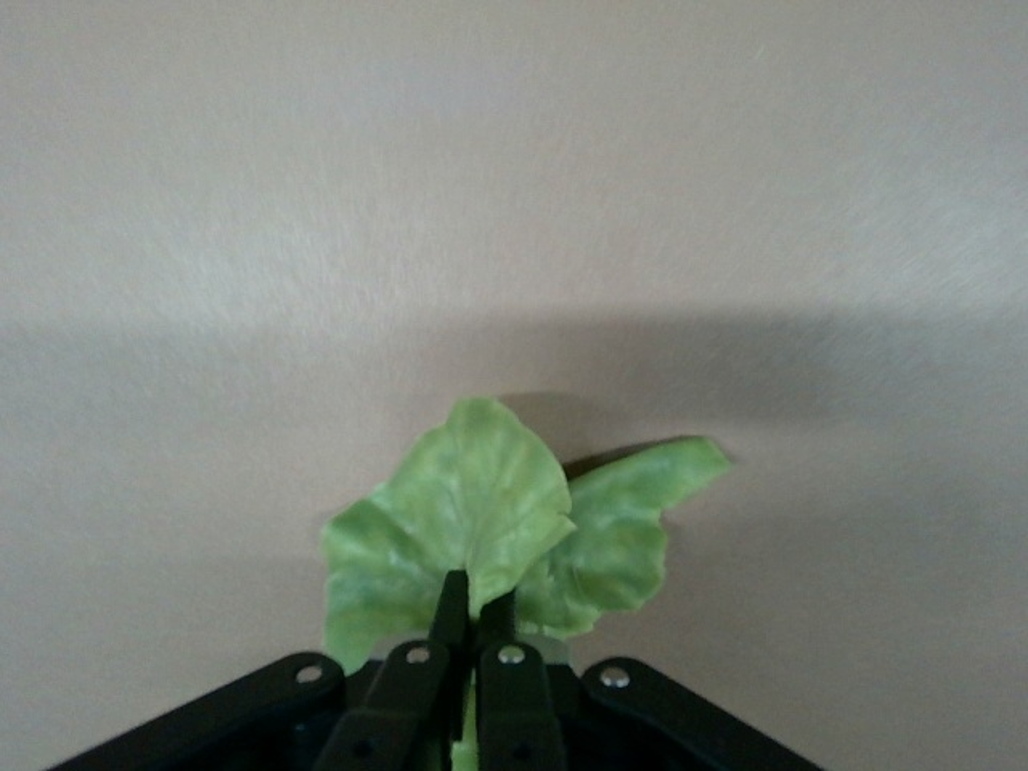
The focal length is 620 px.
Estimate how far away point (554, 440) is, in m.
0.166
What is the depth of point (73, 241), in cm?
16.1
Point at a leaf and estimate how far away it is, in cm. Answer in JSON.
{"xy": [607, 566], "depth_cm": 15.6}
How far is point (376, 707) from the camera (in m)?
0.096
